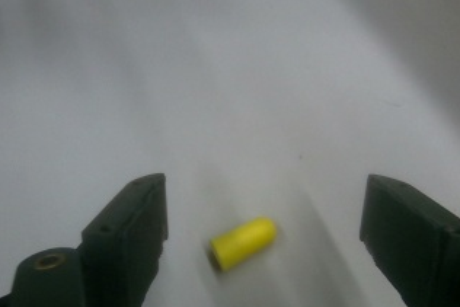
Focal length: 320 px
Q1. Okay, and how long is the yellow earplug at pixel (240, 242)?
A1. about 24mm

Q2. What's the minimum gripper opening that fits around the yellow earplug at pixel (240, 242)?
A2. about 11mm

